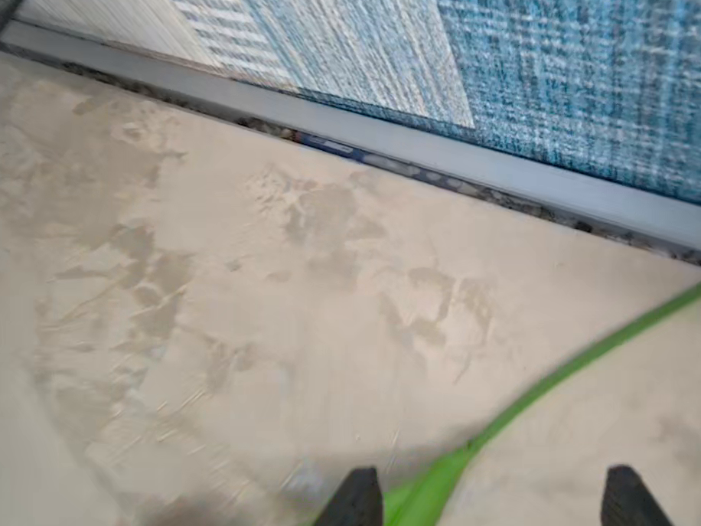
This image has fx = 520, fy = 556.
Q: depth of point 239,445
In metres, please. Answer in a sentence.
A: From the viewpoint of this photo, point 239,445 is 0.271 m away.
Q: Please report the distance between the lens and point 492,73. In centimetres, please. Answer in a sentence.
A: Point 492,73 sits 23.4 cm from the camera.
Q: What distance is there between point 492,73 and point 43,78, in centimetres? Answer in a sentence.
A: The distance from point 492,73 to point 43,78 is 37.0 cm.
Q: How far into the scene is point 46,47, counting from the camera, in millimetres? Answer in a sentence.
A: Point 46,47 appears at a camera distance of 482 mm.
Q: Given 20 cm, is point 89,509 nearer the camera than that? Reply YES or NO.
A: NO
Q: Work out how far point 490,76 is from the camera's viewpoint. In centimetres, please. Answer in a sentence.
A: The depth of point 490,76 is 23.6 cm.
